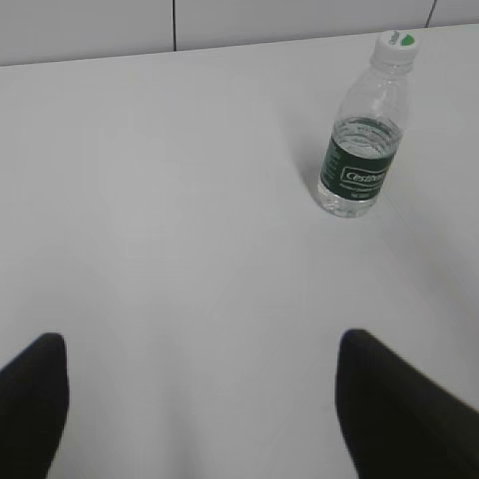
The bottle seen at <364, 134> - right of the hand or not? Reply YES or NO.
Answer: YES
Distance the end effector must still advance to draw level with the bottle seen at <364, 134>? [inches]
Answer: 12.7
